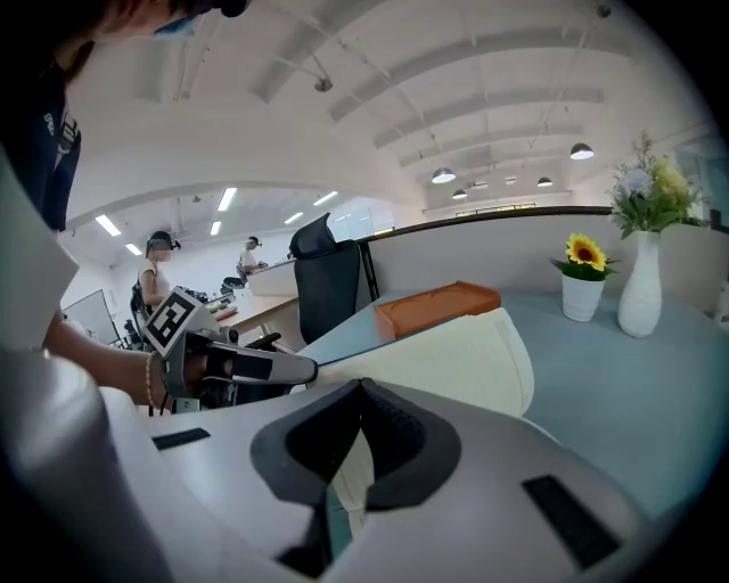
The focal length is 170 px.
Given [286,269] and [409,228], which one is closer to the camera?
[409,228]

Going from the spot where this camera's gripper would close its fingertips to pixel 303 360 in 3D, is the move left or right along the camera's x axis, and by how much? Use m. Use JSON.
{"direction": "left", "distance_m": 0.051}

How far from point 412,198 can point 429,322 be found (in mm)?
5764

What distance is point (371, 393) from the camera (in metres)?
0.089

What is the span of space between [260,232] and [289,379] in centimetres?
515.9

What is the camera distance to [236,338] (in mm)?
184

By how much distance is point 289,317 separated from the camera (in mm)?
1145

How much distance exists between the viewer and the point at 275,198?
12.974 feet

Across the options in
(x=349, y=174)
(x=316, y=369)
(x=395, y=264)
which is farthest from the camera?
(x=349, y=174)

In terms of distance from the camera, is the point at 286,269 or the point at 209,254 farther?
the point at 209,254

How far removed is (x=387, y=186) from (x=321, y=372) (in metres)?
5.028

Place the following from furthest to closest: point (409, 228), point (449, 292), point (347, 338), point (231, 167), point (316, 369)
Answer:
point (231, 167), point (409, 228), point (347, 338), point (449, 292), point (316, 369)

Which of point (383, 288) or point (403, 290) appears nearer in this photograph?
point (403, 290)

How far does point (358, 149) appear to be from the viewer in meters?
3.148

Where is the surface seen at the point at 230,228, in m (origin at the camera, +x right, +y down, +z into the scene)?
(-3.374, -1.695, 3.552)

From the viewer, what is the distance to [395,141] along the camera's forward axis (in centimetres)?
315.8

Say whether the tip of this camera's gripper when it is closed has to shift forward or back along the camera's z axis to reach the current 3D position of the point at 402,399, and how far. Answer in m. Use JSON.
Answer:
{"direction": "back", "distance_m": 0.026}

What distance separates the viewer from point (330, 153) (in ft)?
8.997

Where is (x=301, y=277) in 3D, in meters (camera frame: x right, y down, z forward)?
(-0.343, -0.098, 0.908)

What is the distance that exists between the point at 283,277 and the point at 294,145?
255.6 cm

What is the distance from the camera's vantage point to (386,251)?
2.271 feet

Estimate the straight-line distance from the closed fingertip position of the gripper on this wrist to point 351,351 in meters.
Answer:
0.275

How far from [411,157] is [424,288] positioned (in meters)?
4.779

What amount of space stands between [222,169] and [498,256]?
9.370 feet

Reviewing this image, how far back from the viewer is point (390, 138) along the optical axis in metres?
3.035

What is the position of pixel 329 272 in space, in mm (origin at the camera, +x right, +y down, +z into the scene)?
(-151, -99, 746)

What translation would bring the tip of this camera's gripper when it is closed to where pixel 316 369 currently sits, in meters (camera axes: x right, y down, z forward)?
(-0.040, 0.021, 0.052)
